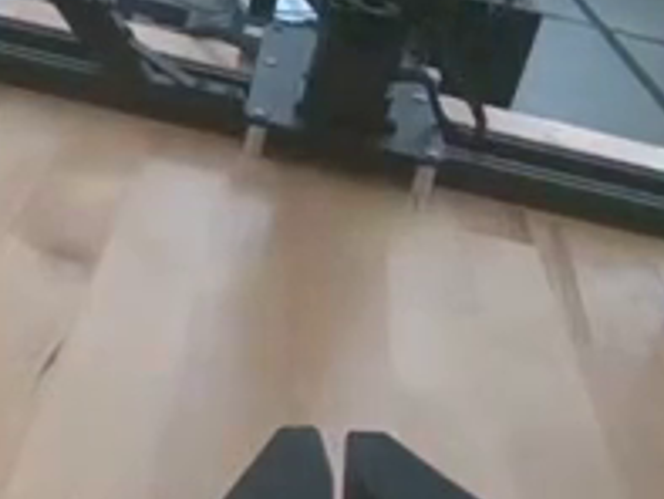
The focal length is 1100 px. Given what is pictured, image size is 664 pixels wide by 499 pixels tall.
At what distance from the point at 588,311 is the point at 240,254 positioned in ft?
0.620

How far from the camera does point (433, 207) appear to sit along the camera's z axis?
67.2cm

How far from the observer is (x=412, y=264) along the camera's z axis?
1.954ft

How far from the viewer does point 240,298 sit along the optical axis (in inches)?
20.17

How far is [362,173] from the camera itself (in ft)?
2.270

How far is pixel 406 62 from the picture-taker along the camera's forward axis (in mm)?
689

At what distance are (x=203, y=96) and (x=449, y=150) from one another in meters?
0.158

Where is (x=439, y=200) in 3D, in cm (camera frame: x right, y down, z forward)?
(6.3, -2.9, 68.6)

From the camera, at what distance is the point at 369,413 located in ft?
1.495

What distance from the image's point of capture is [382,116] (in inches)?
27.06

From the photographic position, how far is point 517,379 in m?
0.512

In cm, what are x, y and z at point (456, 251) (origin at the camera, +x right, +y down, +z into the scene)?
(6.7, 0.2, 62.4)

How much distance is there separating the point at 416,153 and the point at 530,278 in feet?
0.384

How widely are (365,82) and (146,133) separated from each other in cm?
13.6

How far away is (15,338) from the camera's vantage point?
433mm

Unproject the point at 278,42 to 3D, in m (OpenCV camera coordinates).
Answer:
(-0.036, -0.129, 0.703)
